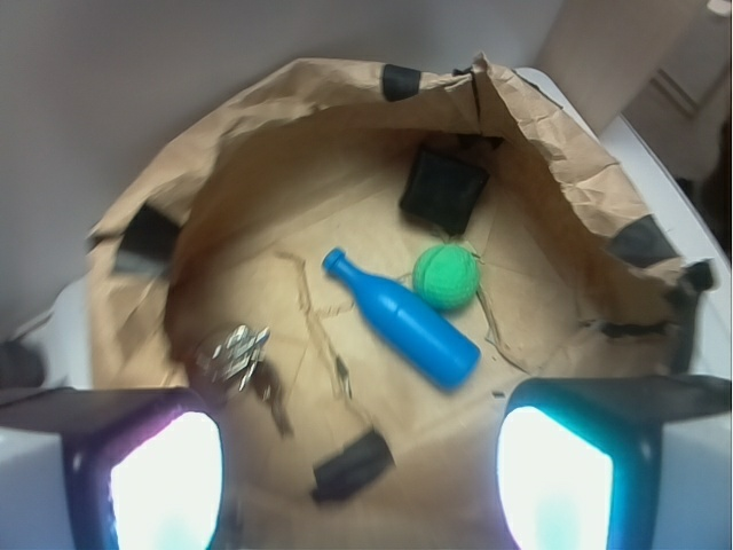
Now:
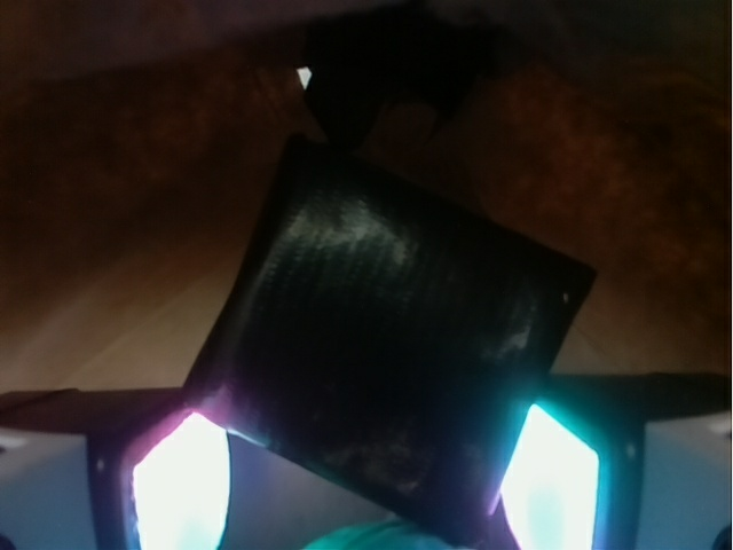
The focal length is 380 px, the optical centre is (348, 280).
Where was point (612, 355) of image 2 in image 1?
[529, 231]
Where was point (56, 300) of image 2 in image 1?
[371, 174]
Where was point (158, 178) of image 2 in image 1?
[407, 145]
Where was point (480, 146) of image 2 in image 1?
[505, 158]
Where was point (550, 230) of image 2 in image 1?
[520, 188]
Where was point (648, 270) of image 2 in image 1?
[546, 206]
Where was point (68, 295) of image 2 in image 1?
[374, 173]
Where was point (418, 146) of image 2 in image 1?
[487, 153]
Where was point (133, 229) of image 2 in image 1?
[396, 159]
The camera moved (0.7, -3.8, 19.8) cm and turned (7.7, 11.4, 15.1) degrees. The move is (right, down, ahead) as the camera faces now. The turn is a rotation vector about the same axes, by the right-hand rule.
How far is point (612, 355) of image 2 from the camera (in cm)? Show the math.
Match in image 1: (529, 231)
Lens distortion: too large to triangulate
Estimated depth ≈ 7.7 cm
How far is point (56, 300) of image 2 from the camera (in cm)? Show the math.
Match in image 1: (371, 174)
Lens distortion: too large to triangulate
Estimated depth ≈ 7.2 cm
